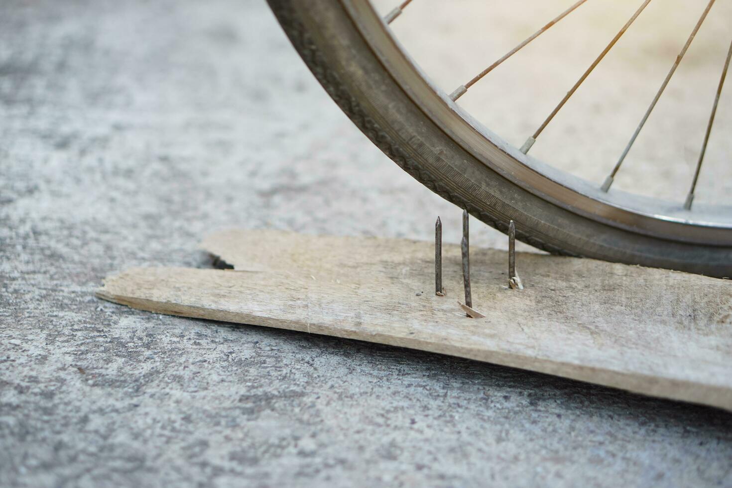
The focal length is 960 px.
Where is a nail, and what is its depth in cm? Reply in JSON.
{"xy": [438, 257], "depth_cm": 55.5}
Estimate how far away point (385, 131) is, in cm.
53.6
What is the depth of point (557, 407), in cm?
50.8
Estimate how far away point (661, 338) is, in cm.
50.3
